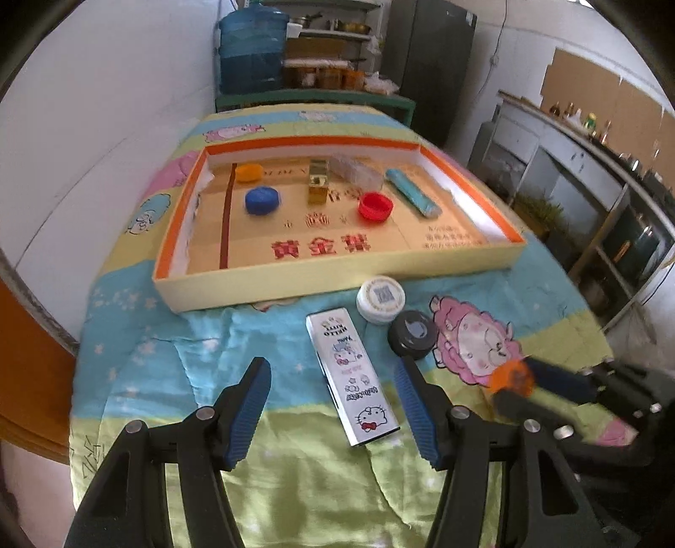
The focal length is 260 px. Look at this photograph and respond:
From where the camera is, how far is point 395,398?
0.13 m

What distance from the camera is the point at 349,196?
0.24 m

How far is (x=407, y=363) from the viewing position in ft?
0.36

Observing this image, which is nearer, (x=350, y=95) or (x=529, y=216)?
(x=350, y=95)

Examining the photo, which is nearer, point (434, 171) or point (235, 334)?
point (235, 334)

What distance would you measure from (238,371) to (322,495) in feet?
0.26

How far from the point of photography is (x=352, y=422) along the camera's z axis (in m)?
0.11

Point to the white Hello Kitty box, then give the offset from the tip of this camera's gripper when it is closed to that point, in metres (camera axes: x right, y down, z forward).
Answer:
(352,375), offset (0.010, 0.008, -0.001)

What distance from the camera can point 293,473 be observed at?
10.3cm

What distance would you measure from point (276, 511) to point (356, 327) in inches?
4.56

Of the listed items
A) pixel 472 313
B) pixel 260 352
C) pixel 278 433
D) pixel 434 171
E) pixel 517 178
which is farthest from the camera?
pixel 517 178

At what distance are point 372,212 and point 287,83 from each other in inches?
38.36

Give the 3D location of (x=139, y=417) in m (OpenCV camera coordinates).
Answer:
(-0.111, 0.070, 0.104)

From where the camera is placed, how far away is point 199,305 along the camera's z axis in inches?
5.83

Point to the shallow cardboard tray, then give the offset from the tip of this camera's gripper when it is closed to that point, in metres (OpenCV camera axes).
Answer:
(338, 278), offset (0.003, -0.044, 0.032)

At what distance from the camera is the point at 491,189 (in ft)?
4.29

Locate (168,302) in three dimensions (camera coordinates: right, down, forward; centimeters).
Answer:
(-10.4, 0.6, 13.9)

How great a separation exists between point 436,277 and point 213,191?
0.23 metres

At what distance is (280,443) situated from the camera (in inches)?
4.38
